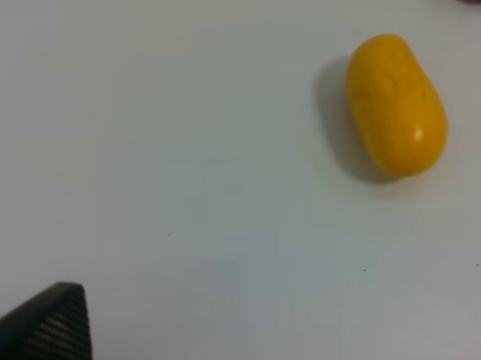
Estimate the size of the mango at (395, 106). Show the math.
Real size ≈ 10.2 cm
Edge pixels: (369, 40), (422, 171)
Size in pixels = sqrt((422 - 369)^2 + (171 - 40)^2) = 141 px
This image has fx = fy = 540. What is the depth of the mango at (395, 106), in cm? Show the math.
Distance = focal length * real size / size in pixels = 540 * 10.2 / 141 = 39.1 cm
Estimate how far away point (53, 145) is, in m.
0.400
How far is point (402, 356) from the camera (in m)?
0.334
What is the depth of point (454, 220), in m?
0.382
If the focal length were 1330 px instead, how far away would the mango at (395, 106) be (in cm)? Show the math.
Distance = focal length * real size / size in pixels = 1330 * 10.2 / 141 = 96.2 cm
